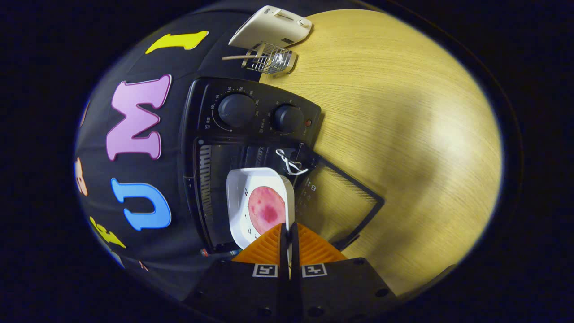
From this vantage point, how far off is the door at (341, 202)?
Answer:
about 19.4 centimeters
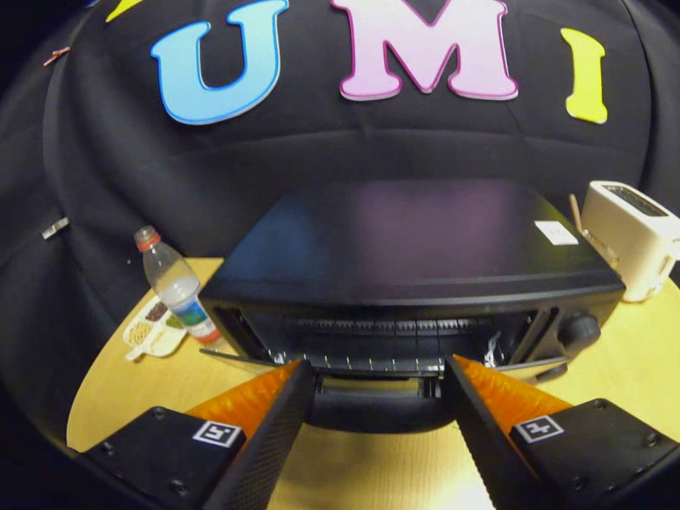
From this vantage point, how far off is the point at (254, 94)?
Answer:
about 46.2 centimeters
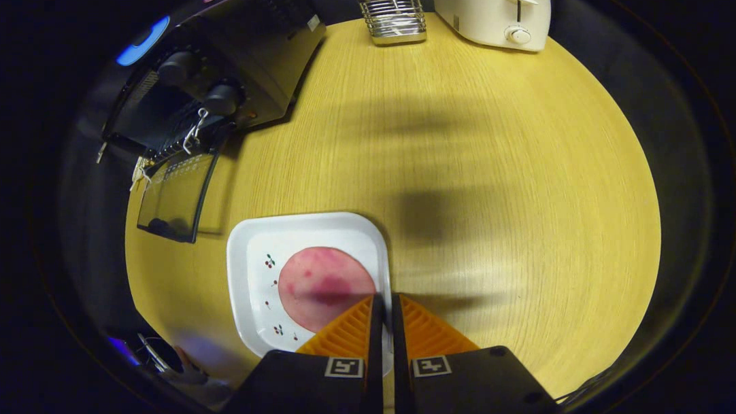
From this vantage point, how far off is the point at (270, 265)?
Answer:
about 18.2 centimeters
